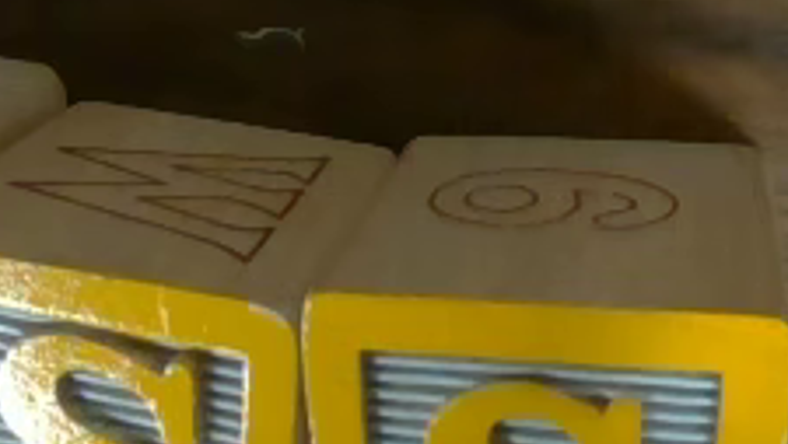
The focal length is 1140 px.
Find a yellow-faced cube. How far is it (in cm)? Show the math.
Position in the image: (551, 333)
Opposite edges: (310, 380), (784, 428)
Size in the image = √((784 - 310)² + (428 - 380)²) = 476 px
Real size ≈ 2.9 cm
Distance from the camera = focal length × real size / size in the image = 1140 × 2.9 / 476 = 6.9 cm
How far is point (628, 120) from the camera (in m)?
0.092
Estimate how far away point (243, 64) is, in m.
0.096
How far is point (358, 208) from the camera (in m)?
0.084
